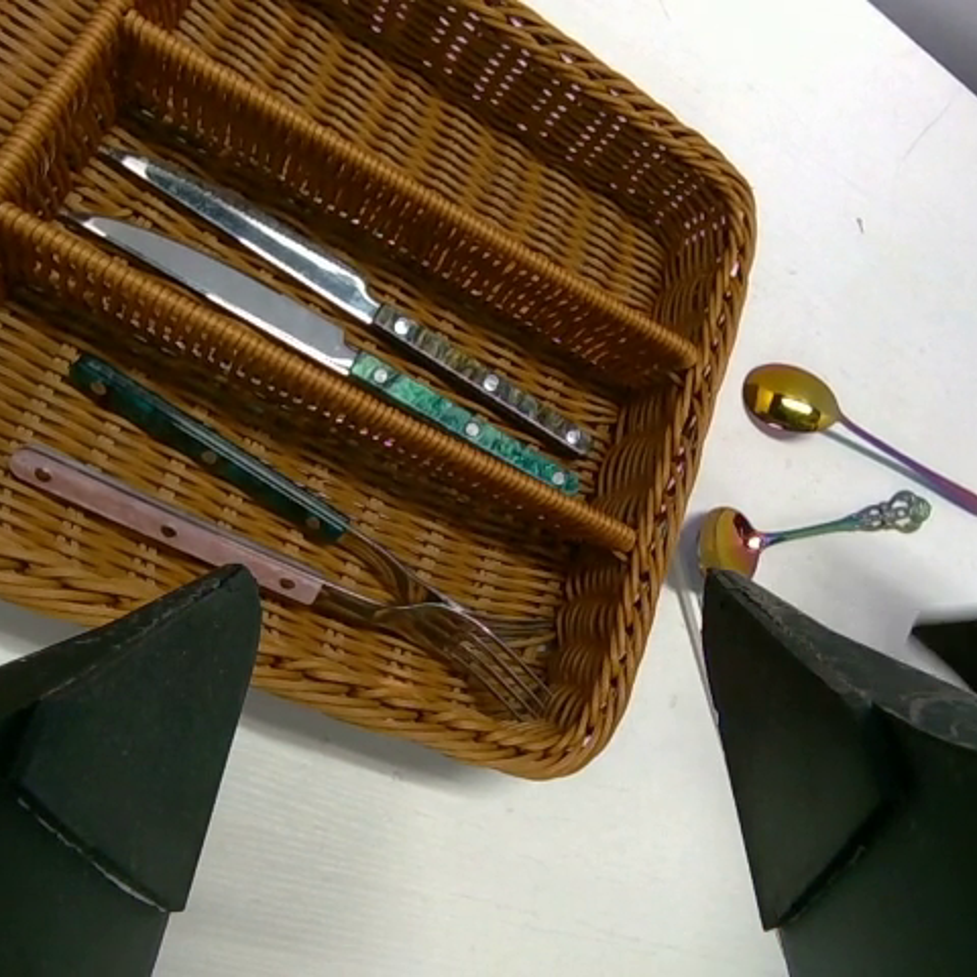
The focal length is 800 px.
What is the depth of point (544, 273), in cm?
32.4
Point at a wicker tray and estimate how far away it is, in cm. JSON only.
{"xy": [513, 198], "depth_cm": 38.6}
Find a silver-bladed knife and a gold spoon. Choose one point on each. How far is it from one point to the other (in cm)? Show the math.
Silver-bladed knife: pixel (228, 212), depth: about 32.4 cm
Gold spoon: pixel (786, 397), depth: about 43.9 cm
Offset across the image: about 27.4 cm
Depth offset = 43.9 - 32.4 = 11.5 cm
Distance = sqrt(offset across the image^2 + depth offset^2) = sqrt(27.4^2 + 11.5^2) = 29.7 cm
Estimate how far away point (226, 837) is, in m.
0.301
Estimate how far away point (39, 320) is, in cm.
29.1
